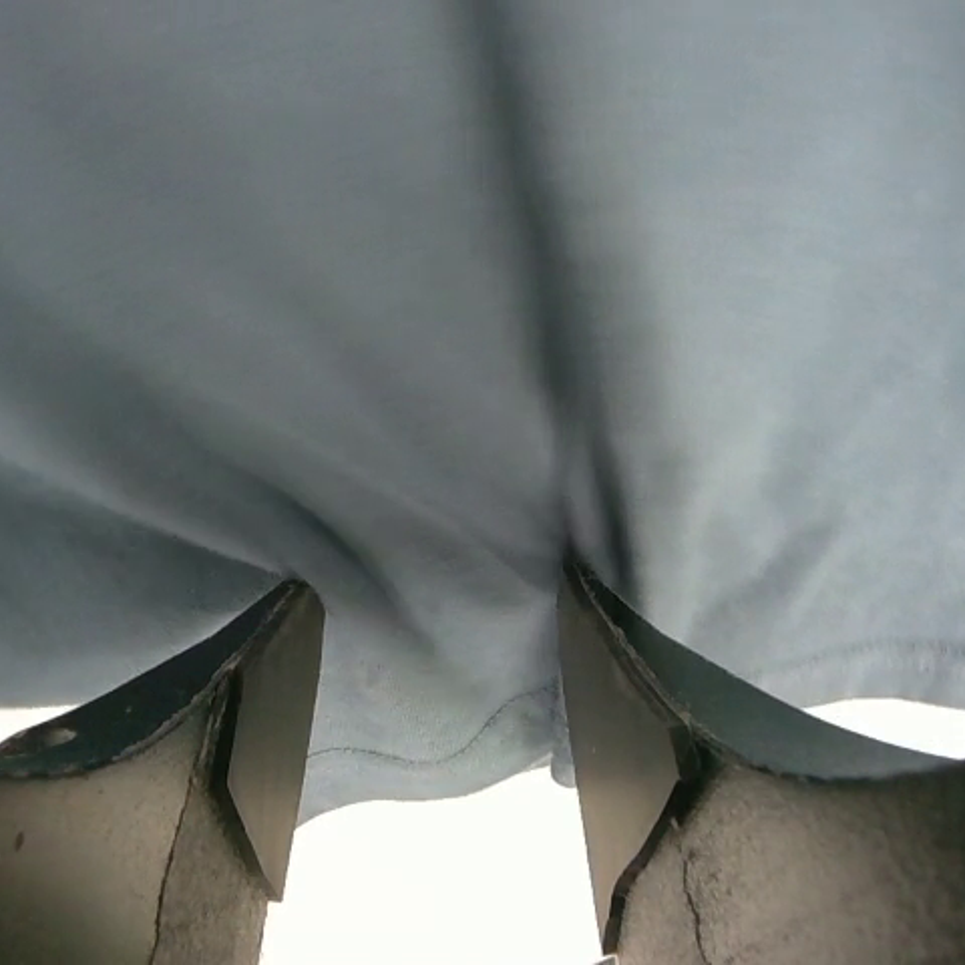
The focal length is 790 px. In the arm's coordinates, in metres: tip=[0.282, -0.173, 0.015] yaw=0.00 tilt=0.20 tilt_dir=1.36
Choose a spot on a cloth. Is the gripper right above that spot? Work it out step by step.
Cloth: pixel (189, 300)
Going straight down, the gripper lands at: (436, 579)
Error right in the picture ≈ -0.035 m
Error up in the picture ≈ 0.058 m
Picture right, in the arm's axes = (cos(yaw), sin(yaw)) = (cos(0.00), sin(0.00)) = (1.000, 0.000)
Picture up, in the arm's axes = (-sin(yaw), cos(yaw)) = (0.000, 1.000)
Move = error right × picture right + error up × picture up = -0.035 × (1.000, 0.000) + 0.058 × (0.000, 1.000) = (-0.035, 0.058) m
Goal = tip + move = (0.282, -0.173) + (-0.035, 0.058) = (0.247, -0.115) m
Length of the move = √((-0.035)² + 0.058²) = 0.068 m
Lined up (within 0.02 m)? 0.068 ≥ 0.02, so no
